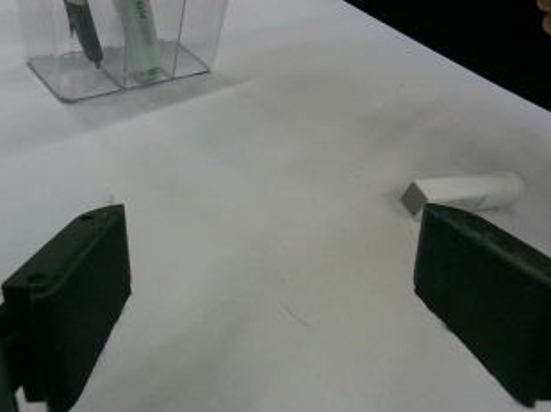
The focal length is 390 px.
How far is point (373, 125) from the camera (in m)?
0.33
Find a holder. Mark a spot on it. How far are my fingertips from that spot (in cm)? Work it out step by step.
Where the fingertips would meet: pixel (275, 224), depth: about 11.4 cm
Holder: pixel (118, 38), depth: about 23.7 cm
Ahead = object depth - fingertip depth = 23.7 - 11.4 = 12.3 cm
Right of the fingertips: about -8.6 cm
Down from the fingertips: about -10.6 cm
Straight-line distance = sqrt(ahead^2 + right^2 + down^2) = sqrt(12.3^2 + (-8.6)^2 + (-10.6)^2) = 18.4 cm
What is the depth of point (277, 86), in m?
0.33
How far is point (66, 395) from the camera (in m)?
0.07
